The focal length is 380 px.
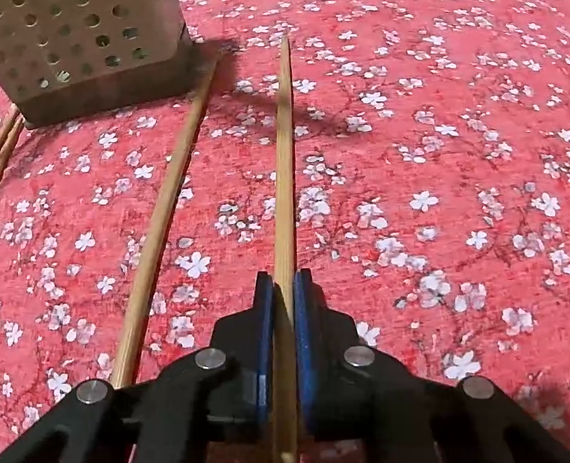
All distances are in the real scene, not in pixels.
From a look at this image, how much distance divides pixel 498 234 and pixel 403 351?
5.9cm

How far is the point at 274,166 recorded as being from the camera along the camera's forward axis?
0.17m

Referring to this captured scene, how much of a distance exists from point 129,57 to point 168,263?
0.12m

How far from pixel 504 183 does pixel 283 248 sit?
0.10 metres

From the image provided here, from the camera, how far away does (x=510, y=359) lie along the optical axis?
107 mm

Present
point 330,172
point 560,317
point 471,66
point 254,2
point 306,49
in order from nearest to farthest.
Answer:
point 560,317 < point 330,172 < point 471,66 < point 306,49 < point 254,2

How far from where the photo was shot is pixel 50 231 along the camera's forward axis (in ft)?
0.54

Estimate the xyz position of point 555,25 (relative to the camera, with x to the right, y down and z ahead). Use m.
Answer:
(0.208, -0.149, 0.207)

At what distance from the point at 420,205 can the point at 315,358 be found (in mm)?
88

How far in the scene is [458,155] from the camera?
154mm

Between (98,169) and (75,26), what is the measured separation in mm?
79

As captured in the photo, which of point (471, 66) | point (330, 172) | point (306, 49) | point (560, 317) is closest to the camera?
point (560, 317)

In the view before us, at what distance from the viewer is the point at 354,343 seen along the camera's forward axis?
0.08 m

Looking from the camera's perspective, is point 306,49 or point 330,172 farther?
point 306,49

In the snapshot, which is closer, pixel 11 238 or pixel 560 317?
pixel 560 317

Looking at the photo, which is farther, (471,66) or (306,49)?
(306,49)

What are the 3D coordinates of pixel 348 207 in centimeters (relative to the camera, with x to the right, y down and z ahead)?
(2.5, -0.9, 14.9)

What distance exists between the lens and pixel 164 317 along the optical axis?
0.13 m

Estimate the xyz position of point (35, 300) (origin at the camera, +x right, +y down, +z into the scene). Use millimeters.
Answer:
(-111, 34, 144)

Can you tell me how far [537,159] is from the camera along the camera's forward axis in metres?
0.15

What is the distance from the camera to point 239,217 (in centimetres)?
15.3

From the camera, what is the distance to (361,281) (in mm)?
132

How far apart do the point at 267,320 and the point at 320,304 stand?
0.01 meters
